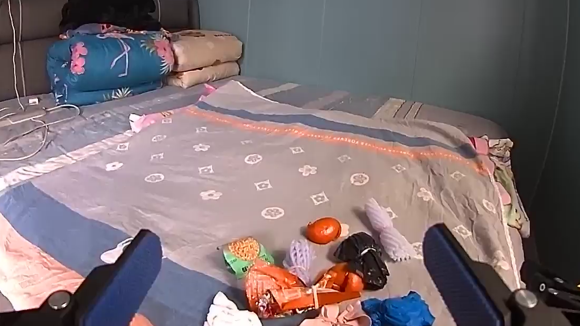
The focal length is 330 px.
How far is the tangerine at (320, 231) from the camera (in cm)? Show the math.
Real size: about 6.6 cm
Endpoints: (304, 231), (341, 231)
Size in the image = 341 - 304 = 37 px
Depth = focal length * real size / size in the image = 330 * 6.6 / 37 = 58.9 cm
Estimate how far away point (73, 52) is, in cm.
120.4
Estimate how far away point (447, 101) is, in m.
1.680
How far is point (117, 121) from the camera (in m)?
1.160
